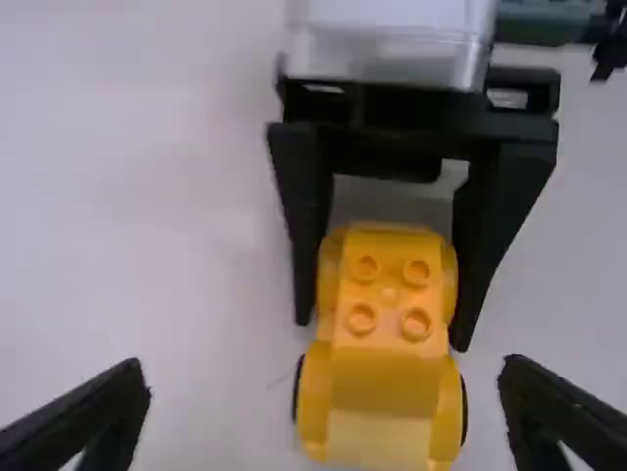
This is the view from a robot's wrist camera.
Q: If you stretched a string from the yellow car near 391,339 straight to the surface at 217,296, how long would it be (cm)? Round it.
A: approximately 10 cm
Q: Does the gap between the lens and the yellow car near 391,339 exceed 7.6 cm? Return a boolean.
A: true
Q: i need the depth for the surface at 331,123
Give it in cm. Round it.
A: approximately 14 cm
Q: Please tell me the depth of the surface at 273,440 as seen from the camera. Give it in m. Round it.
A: approximately 0.16 m
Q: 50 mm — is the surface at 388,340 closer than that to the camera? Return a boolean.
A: false
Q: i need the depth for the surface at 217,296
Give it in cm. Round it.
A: approximately 19 cm
